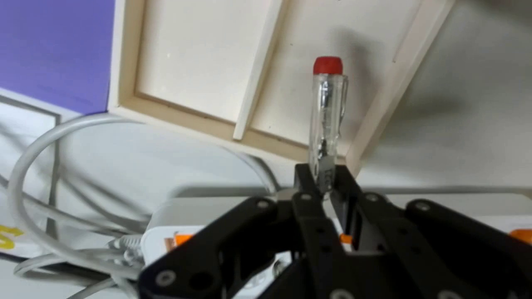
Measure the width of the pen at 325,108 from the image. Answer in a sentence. To grasp the pen at 325,108, the gripper must open about 15 millimetres.
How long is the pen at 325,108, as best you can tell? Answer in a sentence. Physically, the pen at 325,108 is about 71 millimetres in length.
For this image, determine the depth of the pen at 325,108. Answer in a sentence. The pen at 325,108 lies at roughly 156 millimetres from the camera.
